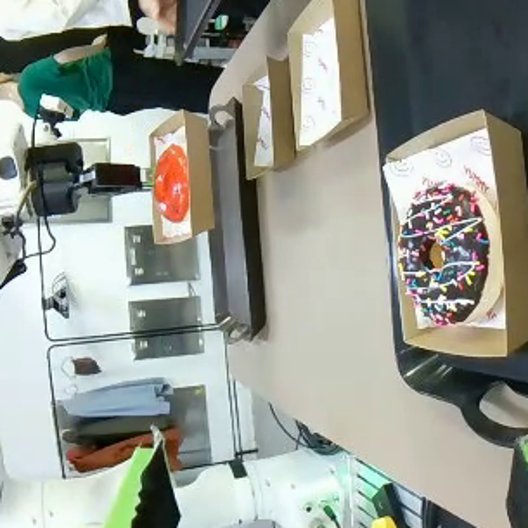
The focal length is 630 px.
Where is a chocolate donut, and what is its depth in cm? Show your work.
Pixel: (442, 222)
Edge pixels: (444, 184), (444, 324)
Apparent span = 324 − 184 = 140 px
True span ≈ 9.0 cm
Distance = focal length × true span ÷ apparent span = 630 × 9.0 ÷ 140 = 40.5 cm
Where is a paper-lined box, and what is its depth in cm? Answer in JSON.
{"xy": [334, 61], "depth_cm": 61.0}
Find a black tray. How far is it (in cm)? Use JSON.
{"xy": [511, 0], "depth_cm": 35.7}
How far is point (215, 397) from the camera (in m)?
4.58
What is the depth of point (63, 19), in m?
2.13
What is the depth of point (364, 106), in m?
0.56
